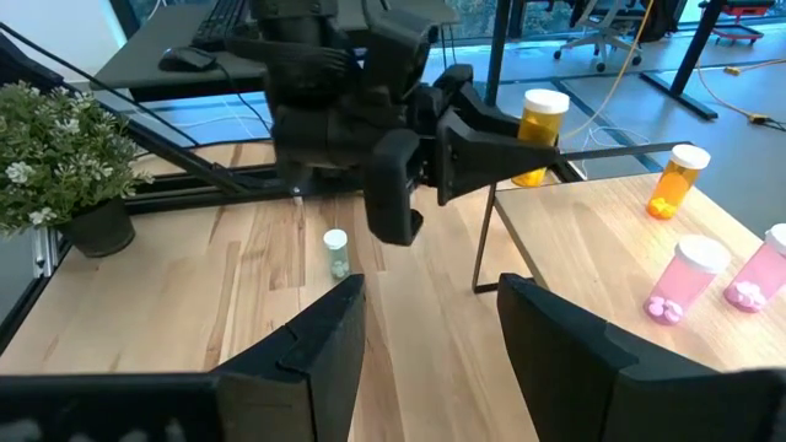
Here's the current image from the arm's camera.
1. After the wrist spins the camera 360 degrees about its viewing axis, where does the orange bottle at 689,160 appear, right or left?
right
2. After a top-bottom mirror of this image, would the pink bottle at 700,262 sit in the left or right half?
right
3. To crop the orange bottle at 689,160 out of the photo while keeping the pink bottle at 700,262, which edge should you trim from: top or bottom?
top
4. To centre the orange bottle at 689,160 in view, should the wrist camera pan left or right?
right
